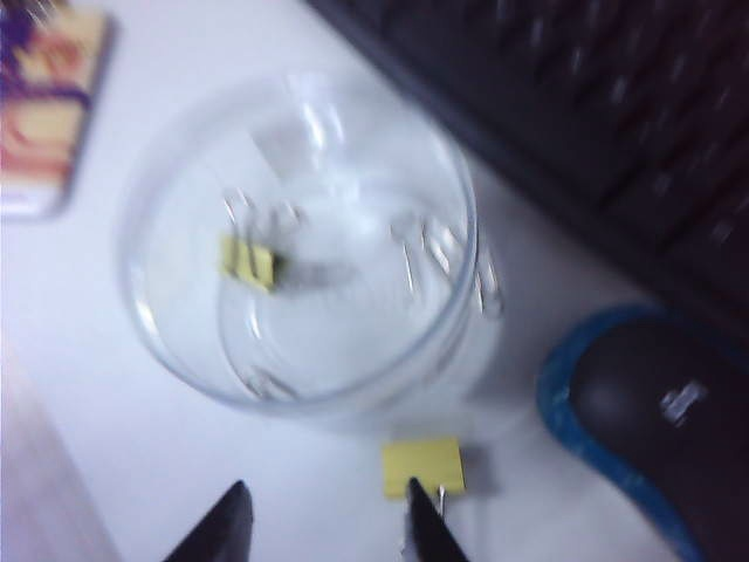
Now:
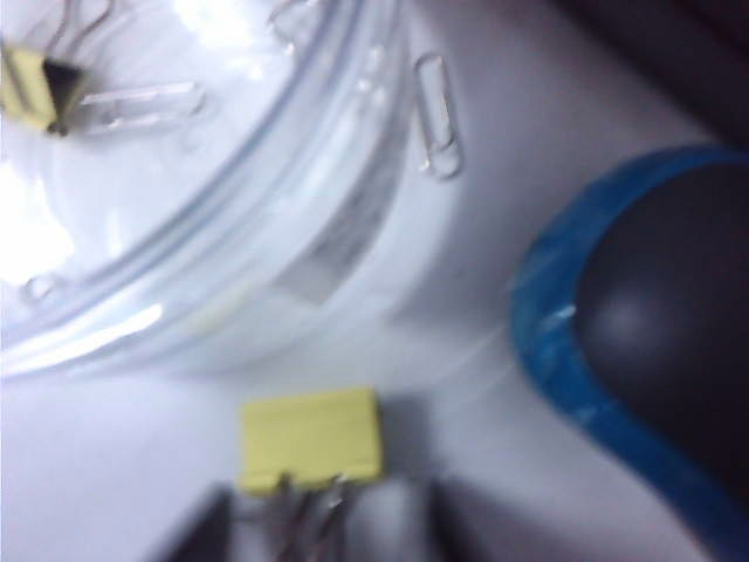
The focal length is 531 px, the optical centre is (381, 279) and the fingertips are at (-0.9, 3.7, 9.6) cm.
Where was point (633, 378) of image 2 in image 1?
[602, 428]
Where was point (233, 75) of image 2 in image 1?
[368, 258]
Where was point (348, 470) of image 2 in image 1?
[446, 485]
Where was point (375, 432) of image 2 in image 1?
[459, 465]
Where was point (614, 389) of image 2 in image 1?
[595, 436]
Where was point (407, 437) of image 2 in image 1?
[477, 471]
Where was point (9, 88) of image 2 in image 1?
[247, 266]
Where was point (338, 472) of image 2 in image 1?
[440, 486]
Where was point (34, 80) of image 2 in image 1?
[264, 264]
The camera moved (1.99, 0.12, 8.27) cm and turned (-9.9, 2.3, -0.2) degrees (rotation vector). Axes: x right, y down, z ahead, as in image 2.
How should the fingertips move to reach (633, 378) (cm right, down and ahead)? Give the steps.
Same point in image 1: (602, 428)
Lens distortion: small
With the camera's turn undone = (602, 428) rotated by (9.9, -2.3, 0.2) degrees = (570, 332)
Parallax in x = 570 − 633 = -63 px
Pixels from centre = 570 − 381 = 189 px
Depth = (focal length × move right − pixels from centre × move ahead) / parallax = (531 × 1.99 − 189 × 8.27) / (-63) = (1056.69 − 1563.03) / (-63) = -506.34 / (-63) = 8.0 cm
Right of the camera = (x − centre x) × depth / focal length = (633 − 381) × 8.0 / 531 = 3.8 cm
Down from the camera = (y − centre y) × depth / focal length = (378 − 279) × 8.0 / 531 = 1.5 cm
Offset = (right, down, depth) − fingertips = (3.8, 1.5, 8.0) − (-0.9, 3.7, 9.6) = (4.7, -2.2, -1.6) cm
Would closing now pinch that exact spot? no
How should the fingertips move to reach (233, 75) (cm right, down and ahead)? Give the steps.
Same point in image 1: (368, 258)
Lens distortion: small
With the camera's turn undone = (368, 258) rotated by (9.9, -2.3, 0.2) degrees = (346, 164)
Parallax in x = 346 − 233 = 113 px
Pixels from centre = 346 − 381 = -35 px
Depth = (focal length × move right − pixels from centre × move ahead) / parallax = (531 × 1.99 − (-35) × 8.27) / 113 = (1056.69 − (-289.45)) / 113 = 1346.14 / 113 = 11.9 cm
Right of the camera = (x − centre x) × depth / focal length = (233 − 381) × 11.9 / 531 = -3.3 cm
Down from the camera = (y − centre y) × depth / focal length = (75 − 279) × 11.9 / 531 = -4.6 cm
Offset = (right, down, depth) − fingertips = (-3.3, -4.6, 11.9) − (-0.9, 3.7, 9.6) = (-2.4, -8.3, 2.3) cm
Would closing now pinch that exact spot? no
